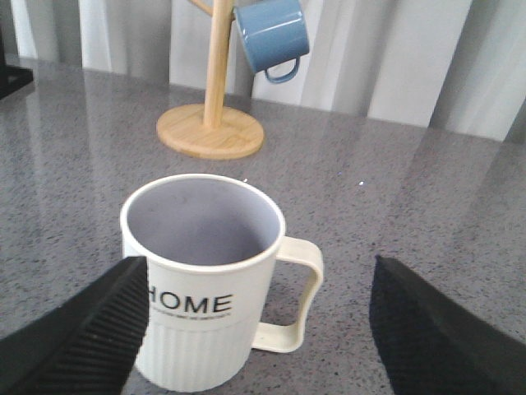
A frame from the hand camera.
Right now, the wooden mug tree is 15.6 inches from the gripper tips.
